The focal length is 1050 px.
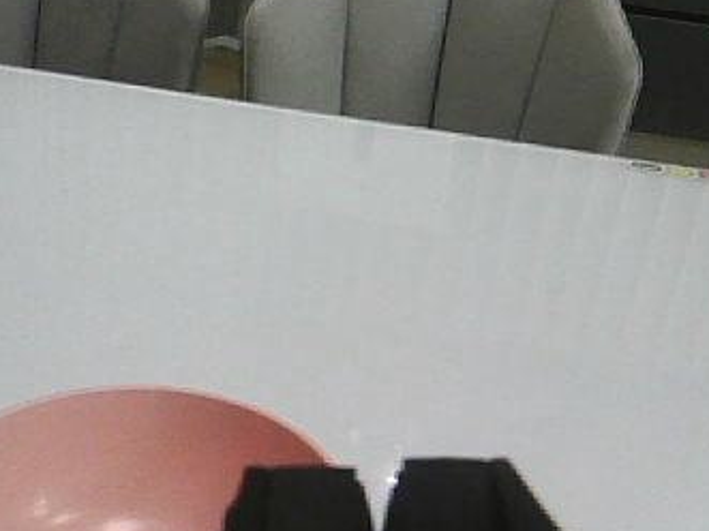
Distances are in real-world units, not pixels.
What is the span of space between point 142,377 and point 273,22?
828 millimetres

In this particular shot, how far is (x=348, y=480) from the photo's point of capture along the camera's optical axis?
11.1 cm

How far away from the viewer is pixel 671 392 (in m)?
0.554

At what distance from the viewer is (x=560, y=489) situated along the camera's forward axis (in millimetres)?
461

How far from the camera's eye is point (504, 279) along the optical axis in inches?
25.76

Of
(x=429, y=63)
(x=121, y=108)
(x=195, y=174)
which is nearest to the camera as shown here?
(x=195, y=174)

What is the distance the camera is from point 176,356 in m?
0.520

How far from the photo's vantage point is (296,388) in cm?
50.8

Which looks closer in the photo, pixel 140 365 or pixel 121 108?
pixel 140 365

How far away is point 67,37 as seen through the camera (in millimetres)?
1390

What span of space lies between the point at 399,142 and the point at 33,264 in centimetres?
37.0

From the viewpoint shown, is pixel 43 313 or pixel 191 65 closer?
pixel 43 313

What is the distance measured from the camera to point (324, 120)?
2.959 ft

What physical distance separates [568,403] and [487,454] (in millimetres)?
71

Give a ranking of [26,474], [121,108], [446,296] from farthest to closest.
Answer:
[121,108], [446,296], [26,474]

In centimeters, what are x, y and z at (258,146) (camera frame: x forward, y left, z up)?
(81.8, 7.5, 9.2)

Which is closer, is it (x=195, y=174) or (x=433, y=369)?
(x=433, y=369)

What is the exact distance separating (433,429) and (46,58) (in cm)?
108.0

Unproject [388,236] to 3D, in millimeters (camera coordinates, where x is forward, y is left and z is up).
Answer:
(690, -23, 19)

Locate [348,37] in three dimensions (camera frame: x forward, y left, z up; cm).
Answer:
(132.5, 0.8, 28.7)

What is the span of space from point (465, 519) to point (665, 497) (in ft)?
1.280

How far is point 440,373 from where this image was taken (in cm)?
53.8

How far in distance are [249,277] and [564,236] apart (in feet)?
0.781
